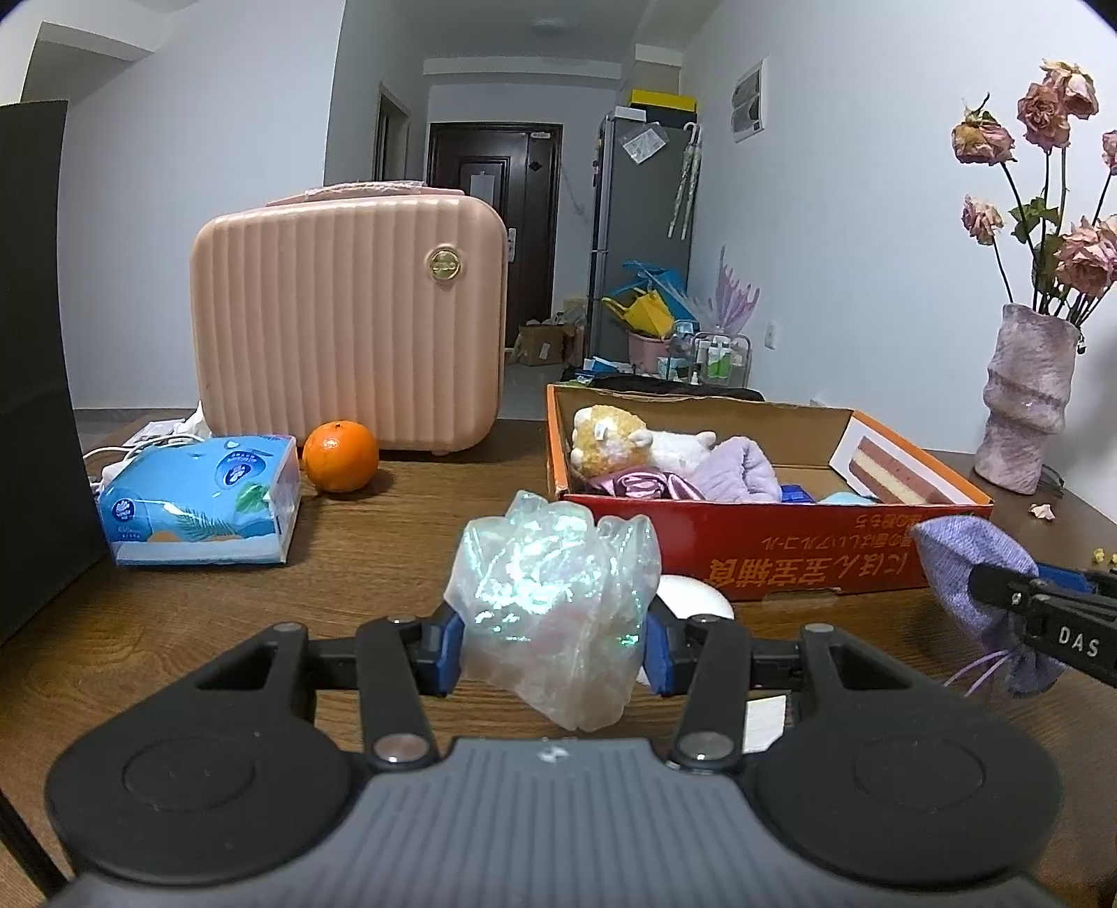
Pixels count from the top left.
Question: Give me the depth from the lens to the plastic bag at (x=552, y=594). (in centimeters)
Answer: Estimated at 11.6 centimeters.

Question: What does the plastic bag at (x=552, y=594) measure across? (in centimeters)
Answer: Probably around 4.8 centimeters.

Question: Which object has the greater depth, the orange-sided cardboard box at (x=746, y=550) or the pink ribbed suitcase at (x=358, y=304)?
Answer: The pink ribbed suitcase is more distant.

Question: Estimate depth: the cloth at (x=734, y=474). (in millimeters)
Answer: Around 326 millimeters.

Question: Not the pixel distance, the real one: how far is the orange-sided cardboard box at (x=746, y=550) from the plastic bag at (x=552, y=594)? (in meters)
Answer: ~0.196 meters

